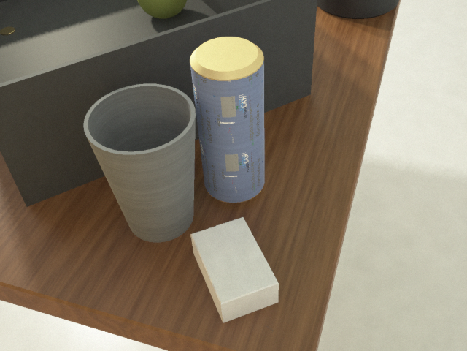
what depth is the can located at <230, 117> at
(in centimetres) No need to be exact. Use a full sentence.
In camera coordinates, the can located at <230, 117> has a depth of 39 centimeters.
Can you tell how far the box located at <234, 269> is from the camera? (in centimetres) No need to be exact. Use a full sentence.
In this image, the depth of the box located at <234, 269> is roughly 38 centimeters.
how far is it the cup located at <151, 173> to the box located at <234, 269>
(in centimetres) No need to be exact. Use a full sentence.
The distance of the cup located at <151, 173> from the box located at <234, 269> is about 9 centimeters.
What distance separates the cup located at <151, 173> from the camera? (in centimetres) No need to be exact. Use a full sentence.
The cup located at <151, 173> appears at a camera distance of 37 centimeters.
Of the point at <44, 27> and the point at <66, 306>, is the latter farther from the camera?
No.
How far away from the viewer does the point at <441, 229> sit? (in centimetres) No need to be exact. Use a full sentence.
Measured from the camera, the point at <441, 229> is 148 centimeters away.
